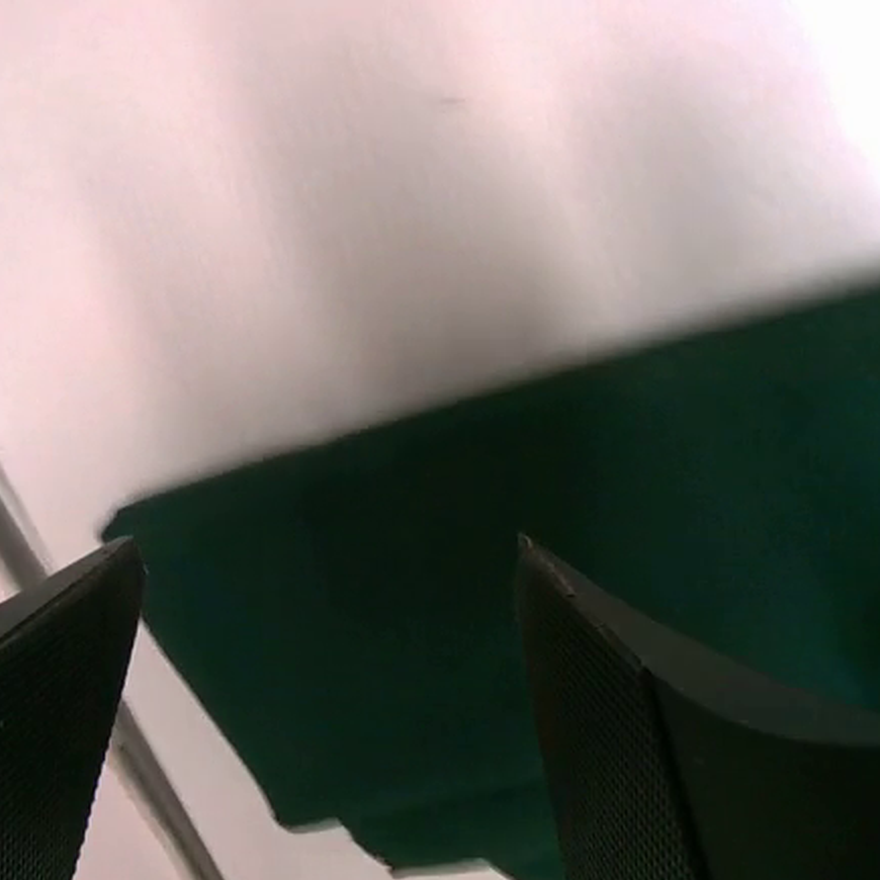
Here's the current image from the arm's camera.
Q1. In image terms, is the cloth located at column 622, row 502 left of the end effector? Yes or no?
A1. no

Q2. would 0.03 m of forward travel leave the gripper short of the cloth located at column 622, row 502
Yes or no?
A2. yes

